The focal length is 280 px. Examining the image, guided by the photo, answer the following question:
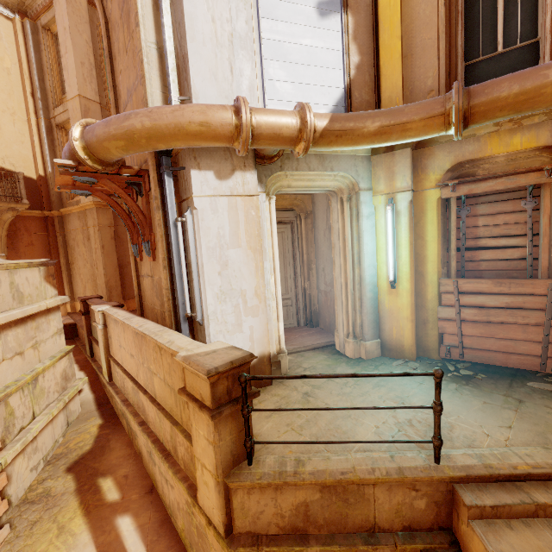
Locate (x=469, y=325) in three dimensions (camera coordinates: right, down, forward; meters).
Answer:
(3.38, 0.87, 4.82)

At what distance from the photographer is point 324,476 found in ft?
8.98

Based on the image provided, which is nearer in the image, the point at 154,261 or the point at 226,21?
the point at 226,21

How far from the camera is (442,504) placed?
2742mm

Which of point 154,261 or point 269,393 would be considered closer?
point 269,393

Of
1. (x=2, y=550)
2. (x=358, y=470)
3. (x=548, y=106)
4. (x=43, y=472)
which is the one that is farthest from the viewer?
(x=43, y=472)

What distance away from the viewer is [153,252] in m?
5.04

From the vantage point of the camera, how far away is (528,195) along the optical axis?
4359mm

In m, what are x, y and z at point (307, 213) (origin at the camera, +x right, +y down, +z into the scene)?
(0.84, -1.67, 7.39)

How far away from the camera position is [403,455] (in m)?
2.90

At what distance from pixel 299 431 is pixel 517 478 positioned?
2.18 m

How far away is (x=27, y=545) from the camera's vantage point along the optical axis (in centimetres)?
409

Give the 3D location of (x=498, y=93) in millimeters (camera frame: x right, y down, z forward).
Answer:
(2779, -2282, 3453)

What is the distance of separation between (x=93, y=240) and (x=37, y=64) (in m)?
7.89

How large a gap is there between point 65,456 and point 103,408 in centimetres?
147

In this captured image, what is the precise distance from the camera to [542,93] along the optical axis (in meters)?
3.28

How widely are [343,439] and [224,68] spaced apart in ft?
17.6

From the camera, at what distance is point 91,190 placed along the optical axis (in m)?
5.34

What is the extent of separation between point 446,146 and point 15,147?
15.5 metres

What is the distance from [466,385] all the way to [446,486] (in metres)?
1.98

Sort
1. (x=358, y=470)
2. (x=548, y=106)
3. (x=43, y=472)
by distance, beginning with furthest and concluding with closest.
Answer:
1. (x=43, y=472)
2. (x=548, y=106)
3. (x=358, y=470)

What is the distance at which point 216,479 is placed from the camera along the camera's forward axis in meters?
2.83

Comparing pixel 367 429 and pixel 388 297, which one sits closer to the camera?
pixel 367 429
